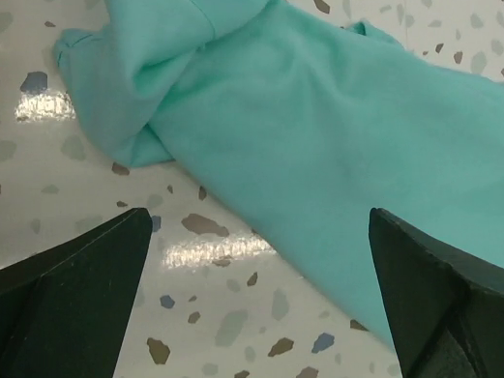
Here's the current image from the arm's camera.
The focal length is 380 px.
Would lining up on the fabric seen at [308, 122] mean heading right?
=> Yes.
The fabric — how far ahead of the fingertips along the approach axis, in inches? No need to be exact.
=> 4 inches forward.
